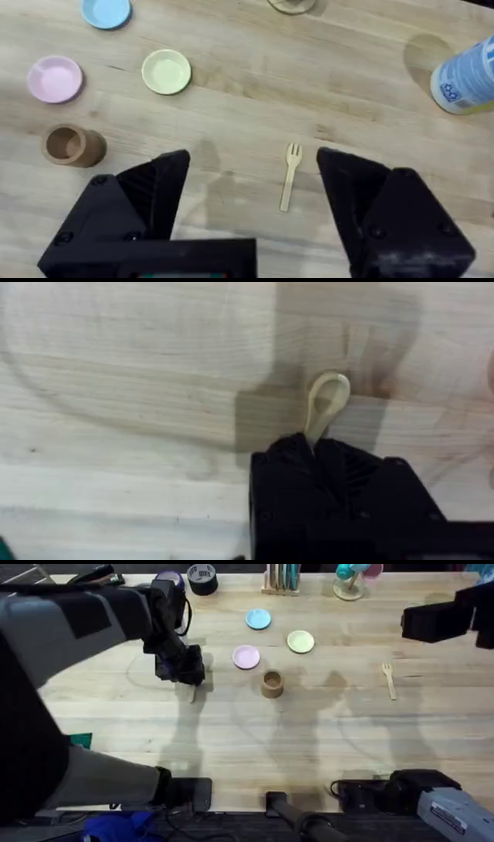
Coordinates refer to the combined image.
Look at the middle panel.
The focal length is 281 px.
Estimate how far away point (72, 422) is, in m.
0.196
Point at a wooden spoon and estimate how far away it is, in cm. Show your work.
Location: (324, 406)
Edges: (304, 428), (343, 374)
Size in pixels = sqrt((343 - 304)^2 + (428 - 374)^2) = 67 px
Real size: about 4.7 cm
Distance = focal length * real size / size in pixels = 281 * 4.7 / 67 = 19.7 cm
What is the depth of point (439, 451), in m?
0.220
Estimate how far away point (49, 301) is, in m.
0.156
